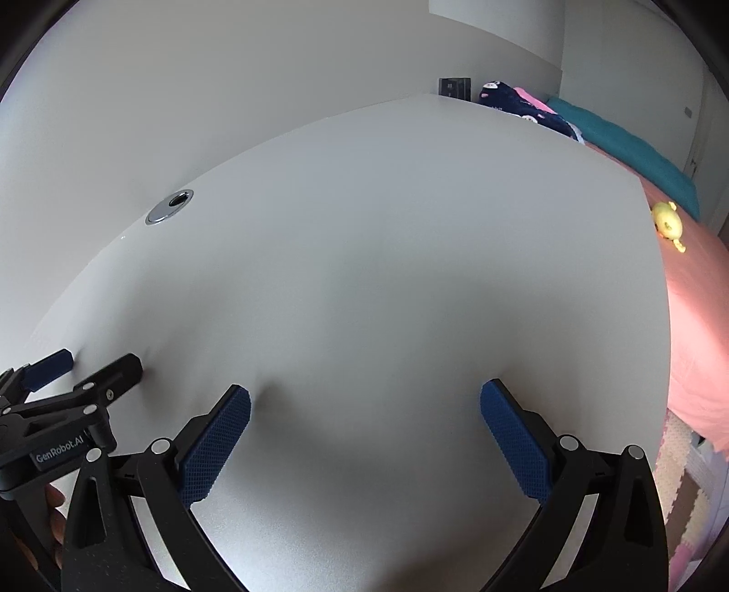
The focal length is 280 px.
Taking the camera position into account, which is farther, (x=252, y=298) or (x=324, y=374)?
(x=252, y=298)

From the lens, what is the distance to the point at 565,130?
0.477 m

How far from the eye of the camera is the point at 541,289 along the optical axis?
0.152m

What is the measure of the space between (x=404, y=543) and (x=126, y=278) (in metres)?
0.288

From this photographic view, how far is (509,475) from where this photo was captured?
9.4cm

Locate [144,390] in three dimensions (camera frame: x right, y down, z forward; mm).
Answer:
(-134, 51, 126)

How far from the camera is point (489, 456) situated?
10.1 centimetres

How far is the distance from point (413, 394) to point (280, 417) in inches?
2.46

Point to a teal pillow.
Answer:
[638,155]

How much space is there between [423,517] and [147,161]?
16.62 inches

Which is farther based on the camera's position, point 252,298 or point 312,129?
point 312,129

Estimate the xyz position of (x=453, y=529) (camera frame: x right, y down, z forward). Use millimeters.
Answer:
(36, 91, 83)

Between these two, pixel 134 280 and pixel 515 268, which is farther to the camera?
pixel 134 280

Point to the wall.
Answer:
(114,152)

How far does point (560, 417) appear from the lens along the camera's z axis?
0.105 m

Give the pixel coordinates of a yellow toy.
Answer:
(668, 220)

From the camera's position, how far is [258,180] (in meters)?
0.259

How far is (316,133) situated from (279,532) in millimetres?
425

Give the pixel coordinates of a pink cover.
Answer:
(697, 319)

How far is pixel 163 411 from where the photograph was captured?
118 mm

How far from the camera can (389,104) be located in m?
0.430
